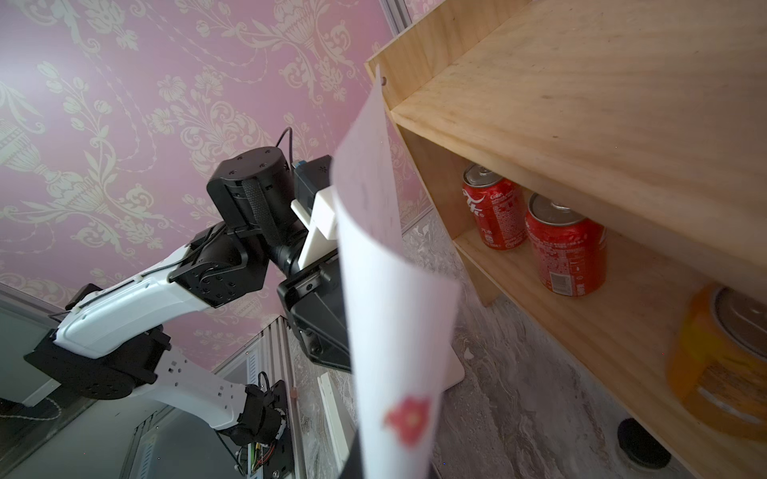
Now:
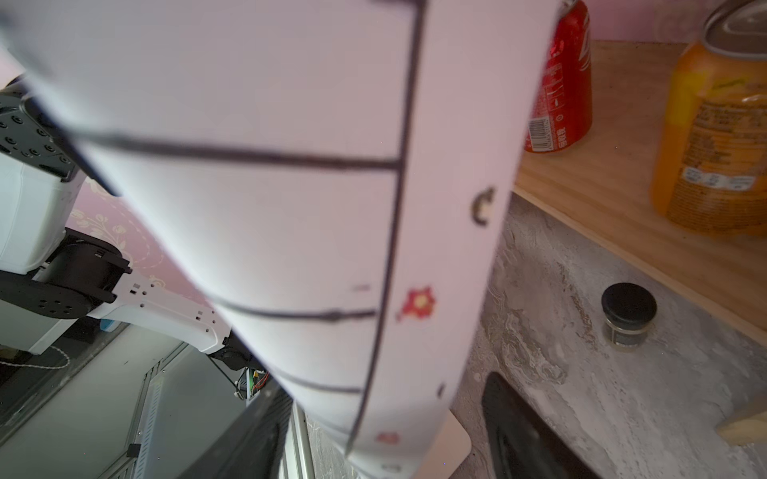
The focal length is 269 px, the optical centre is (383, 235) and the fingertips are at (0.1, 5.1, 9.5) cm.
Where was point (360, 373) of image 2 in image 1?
out of view
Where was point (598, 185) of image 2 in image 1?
[615, 343]
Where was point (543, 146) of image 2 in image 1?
[563, 291]
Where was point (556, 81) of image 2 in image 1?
[579, 256]
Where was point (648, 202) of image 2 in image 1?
[664, 378]
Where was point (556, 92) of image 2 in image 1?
[578, 263]
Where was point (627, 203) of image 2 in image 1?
[644, 371]
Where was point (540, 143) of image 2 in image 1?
[560, 289]
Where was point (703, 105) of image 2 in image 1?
[716, 364]
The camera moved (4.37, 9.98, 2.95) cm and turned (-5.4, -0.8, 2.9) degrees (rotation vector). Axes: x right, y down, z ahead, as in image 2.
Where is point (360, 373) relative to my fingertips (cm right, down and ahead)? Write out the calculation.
Same point in image 1: out of view, so can't triangulate
Estimated depth ≈ 6.5 cm
Right of the camera ≈ -0.6 cm
Down from the camera ≈ 3.1 cm
From the fingertips = (right, down, depth) − fingertips = (-0.6, 3.1, 6.5) − (0.1, 5.1, 9.5) = (-0.7, -2.0, -3.0) cm
Is that point where the fingertips would close? no
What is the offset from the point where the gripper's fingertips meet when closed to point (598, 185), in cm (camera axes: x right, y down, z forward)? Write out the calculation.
Same point in image 1: (615, 343)
Lens distortion: small, but non-square pixels can throw off triangulation
Estimated depth ≈ 22.9 cm
Right of the camera ≈ 18.2 cm
Down from the camera ≈ -3.9 cm
From the fingertips = (right, down, depth) − fingertips = (18.2, -3.9, 22.9) − (0.1, 5.1, 9.5) = (18.1, -9.0, 13.4) cm
Is that point where the fingertips would close? no
